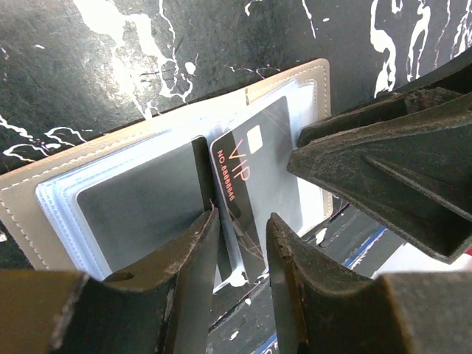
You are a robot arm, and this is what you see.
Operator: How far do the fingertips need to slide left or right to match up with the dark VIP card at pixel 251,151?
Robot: Right 0.6 centimeters.
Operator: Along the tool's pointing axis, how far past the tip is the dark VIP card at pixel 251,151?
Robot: 2.6 centimeters.
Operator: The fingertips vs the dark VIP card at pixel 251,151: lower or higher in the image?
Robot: Lower.
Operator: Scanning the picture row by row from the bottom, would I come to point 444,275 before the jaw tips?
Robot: Yes.
